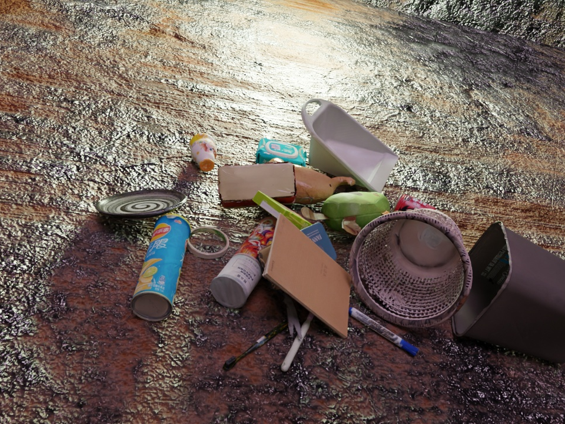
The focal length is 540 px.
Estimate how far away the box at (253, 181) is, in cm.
117.2
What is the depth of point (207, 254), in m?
1.08
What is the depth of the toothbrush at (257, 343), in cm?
92.6
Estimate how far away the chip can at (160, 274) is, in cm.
97.0
